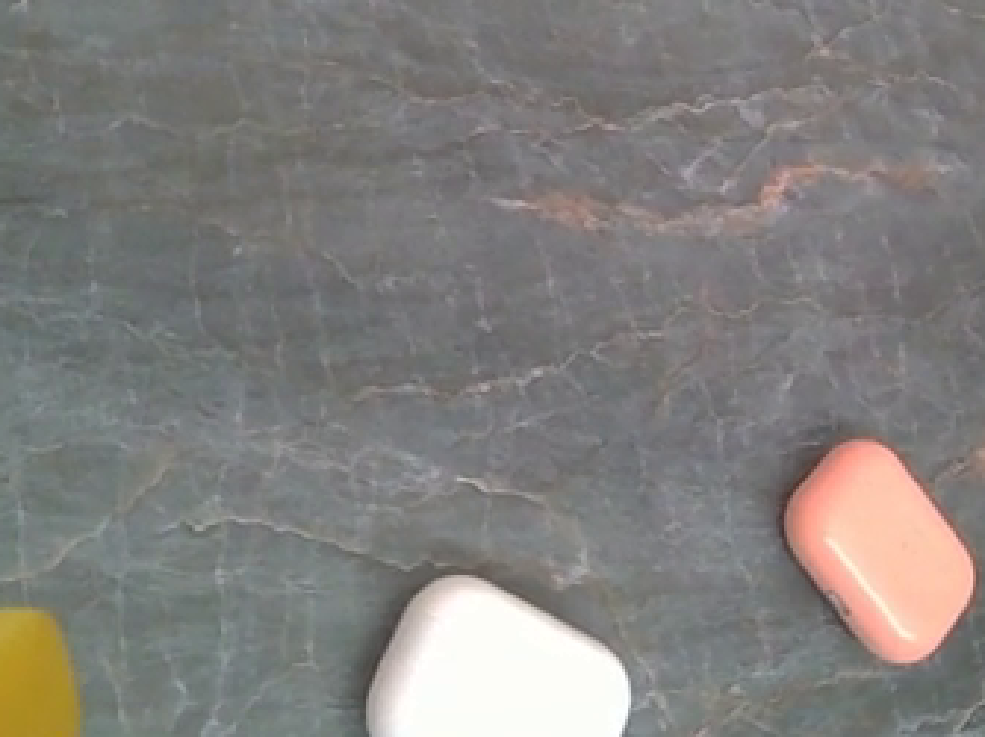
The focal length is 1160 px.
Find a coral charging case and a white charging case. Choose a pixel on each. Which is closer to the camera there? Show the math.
Coral charging case: at (877, 546), depth ≈ 32.5 cm
White charging case: at (499, 706), depth ≈ 25.9 cm
Depths: 25.9 < 32.5
Closer to the camera: white charging case
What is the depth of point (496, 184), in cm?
32.8
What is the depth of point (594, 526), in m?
0.306
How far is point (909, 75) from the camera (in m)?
0.430
